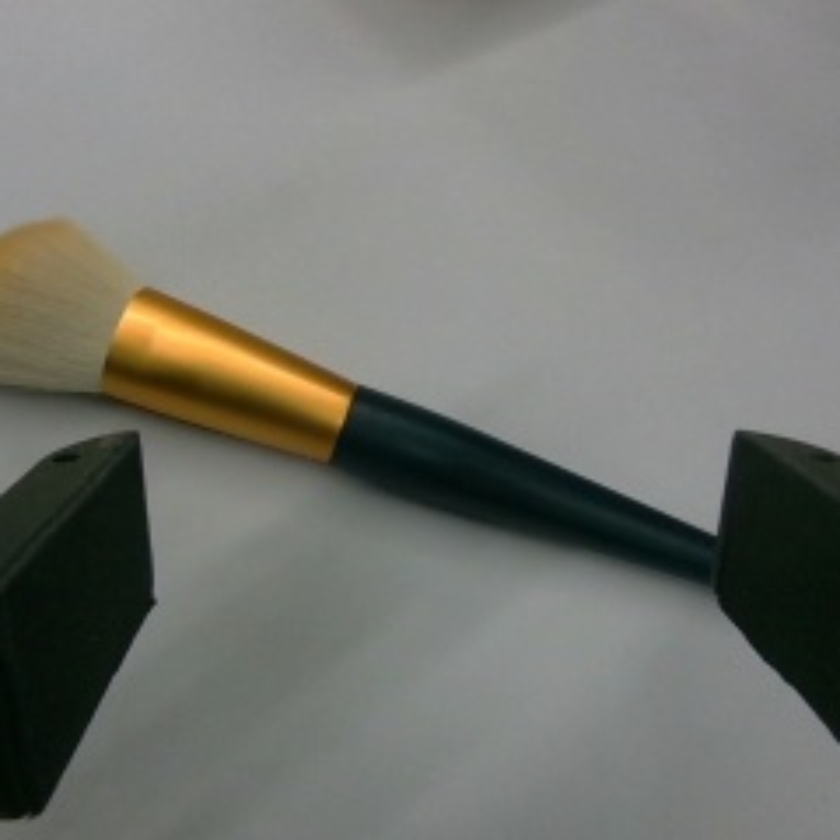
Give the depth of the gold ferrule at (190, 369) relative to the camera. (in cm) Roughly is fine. about 15cm
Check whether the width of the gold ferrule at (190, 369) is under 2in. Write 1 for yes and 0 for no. 1
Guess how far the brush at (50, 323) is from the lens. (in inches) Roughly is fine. about 6in
